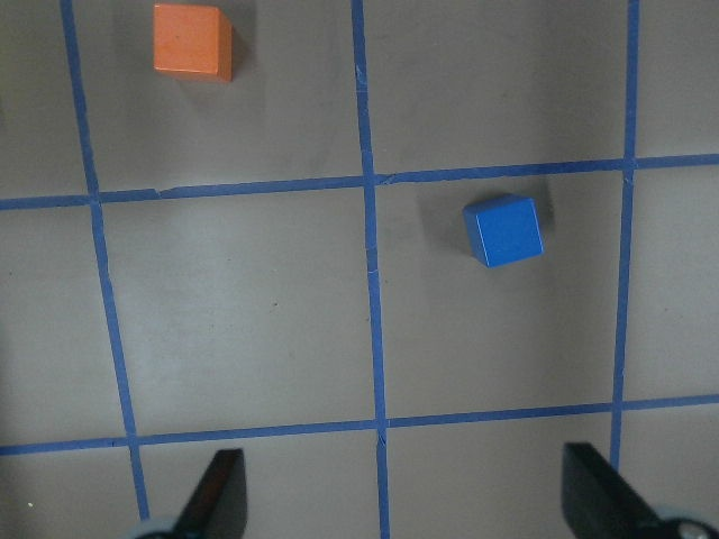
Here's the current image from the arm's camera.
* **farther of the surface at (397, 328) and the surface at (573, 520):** the surface at (397, 328)
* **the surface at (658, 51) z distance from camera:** 456mm
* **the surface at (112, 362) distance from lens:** 497mm
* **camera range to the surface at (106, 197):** 466mm
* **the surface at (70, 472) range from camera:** 520mm
